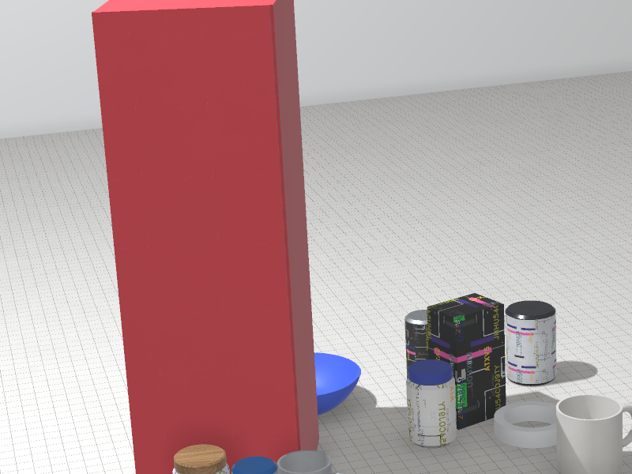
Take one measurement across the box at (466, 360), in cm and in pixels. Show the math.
Physical size ≈ 18.0 cm
Endpoints: (464, 296), (469, 425)
Size in the image = √((469 − 464)² + (425 − 296)²) = 129 px
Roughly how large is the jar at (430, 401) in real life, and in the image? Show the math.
Physical size ≈ 11.8 cm
Endpoints: (429, 359), (432, 447)
Size in the image = √((432 − 429)² + (447 − 359)²) = 88 px
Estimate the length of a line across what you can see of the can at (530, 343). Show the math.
Physical size ≈ 12.6 cm
Endpoints: (530, 300), (530, 385)
Size in the image = 385 − 300 = 85 px
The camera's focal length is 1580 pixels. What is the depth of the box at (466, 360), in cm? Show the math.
Depth = focal length × physical size ÷ size in the image = 1580 × 18.0 ÷ 129 = 220.5 cm
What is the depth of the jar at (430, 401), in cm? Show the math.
Depth = focal length × physical size ÷ size in the image = 1580 × 11.8 ÷ 88 = 211.9 cm
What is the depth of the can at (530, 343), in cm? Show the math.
Depth = focal length × physical size ÷ size in the image = 1580 × 12.6 ÷ 85 = 234.2 cm
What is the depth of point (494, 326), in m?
2.18
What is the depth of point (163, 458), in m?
1.95
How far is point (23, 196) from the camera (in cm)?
350.5
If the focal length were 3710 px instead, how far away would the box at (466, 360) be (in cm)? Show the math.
Depth = focal length × physical size ÷ size in the image = 3710 × 18.0 ÷ 129 = 517.7 cm
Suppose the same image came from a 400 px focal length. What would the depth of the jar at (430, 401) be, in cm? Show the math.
Depth = focal length × physical size ÷ size in the image = 400 × 11.8 ÷ 88 = 53.6 cm
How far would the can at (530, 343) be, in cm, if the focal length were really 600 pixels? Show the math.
Depth = focal length × physical size ÷ size in the image = 600 × 12.6 ÷ 85 = 88.9 cm
